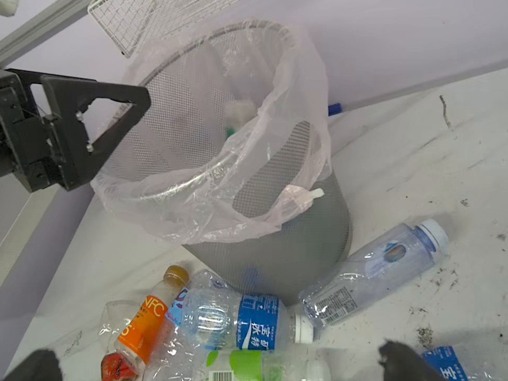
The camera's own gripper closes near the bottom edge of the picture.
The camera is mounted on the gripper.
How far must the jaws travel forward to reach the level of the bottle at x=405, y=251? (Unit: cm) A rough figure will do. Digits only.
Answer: 25
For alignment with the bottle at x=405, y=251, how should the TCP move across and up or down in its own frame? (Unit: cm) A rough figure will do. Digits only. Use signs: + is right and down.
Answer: (22, 18)
